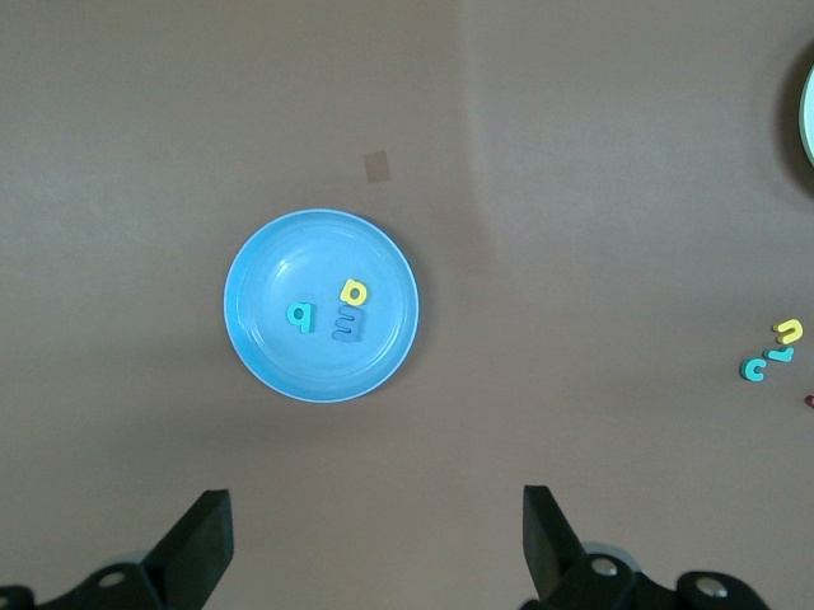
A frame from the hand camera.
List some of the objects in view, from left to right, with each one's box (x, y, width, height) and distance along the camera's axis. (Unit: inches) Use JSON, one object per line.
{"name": "blue plate", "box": [224, 210, 194, 193], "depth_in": 20.4}
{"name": "teal letter", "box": [286, 302, 26, 32], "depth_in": 20.4}
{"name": "yellow letter", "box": [340, 278, 28, 28], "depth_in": 20.4}
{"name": "teal letter", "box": [740, 358, 27, 25], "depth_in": 20.9}
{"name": "yellow letter", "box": [772, 319, 31, 25], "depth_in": 20.8}

